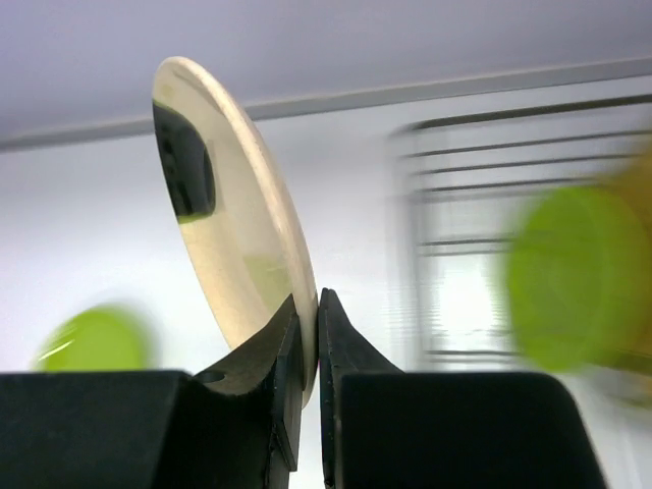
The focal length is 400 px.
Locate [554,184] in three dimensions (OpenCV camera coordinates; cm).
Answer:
(24.1, -6.7, 42.5)

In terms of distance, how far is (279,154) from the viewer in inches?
20.50

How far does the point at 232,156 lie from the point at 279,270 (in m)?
0.053

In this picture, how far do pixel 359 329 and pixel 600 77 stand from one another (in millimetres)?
400

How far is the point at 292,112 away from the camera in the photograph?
550 mm

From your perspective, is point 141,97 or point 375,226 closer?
point 375,226

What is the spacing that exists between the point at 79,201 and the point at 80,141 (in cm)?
11.6

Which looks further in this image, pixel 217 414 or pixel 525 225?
pixel 525 225

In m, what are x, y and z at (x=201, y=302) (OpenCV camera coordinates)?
(-0.147, 0.063, 0.465)

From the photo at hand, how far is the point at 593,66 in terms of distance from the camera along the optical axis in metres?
0.466

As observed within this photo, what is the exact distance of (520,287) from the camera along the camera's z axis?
1.280ft

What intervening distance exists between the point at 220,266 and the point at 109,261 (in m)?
0.382

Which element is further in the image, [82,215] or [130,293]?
[82,215]

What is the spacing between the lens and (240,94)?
557 millimetres

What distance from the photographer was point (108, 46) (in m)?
0.485

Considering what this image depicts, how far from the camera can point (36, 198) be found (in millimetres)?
589

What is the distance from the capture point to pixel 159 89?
172mm

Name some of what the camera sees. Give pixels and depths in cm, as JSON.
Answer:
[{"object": "cream plate", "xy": [239, 225], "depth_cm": 19.1}]
